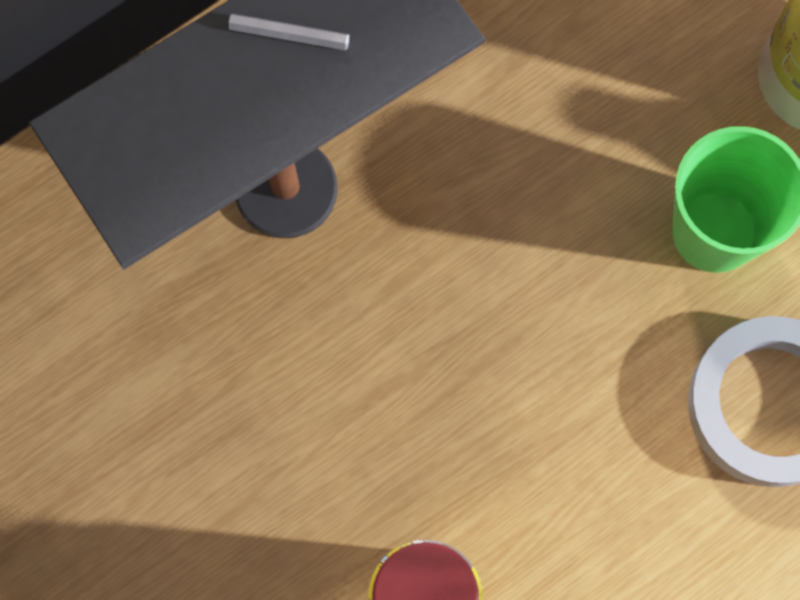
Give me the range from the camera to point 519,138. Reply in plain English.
The camera is 1109 millimetres from point 519,138.

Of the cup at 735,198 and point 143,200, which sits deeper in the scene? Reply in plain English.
Farther: the cup at 735,198

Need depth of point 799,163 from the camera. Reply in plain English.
The depth is 1004 millimetres.

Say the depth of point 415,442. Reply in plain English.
Maybe 1061 millimetres.

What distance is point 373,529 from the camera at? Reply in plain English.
Depth: 1048 millimetres.

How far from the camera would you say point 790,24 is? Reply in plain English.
I'd say 1022 millimetres.

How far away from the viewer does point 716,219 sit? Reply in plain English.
Approximately 1090 millimetres.

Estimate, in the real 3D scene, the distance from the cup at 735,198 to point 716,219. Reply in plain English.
Somewhere around 20 millimetres.

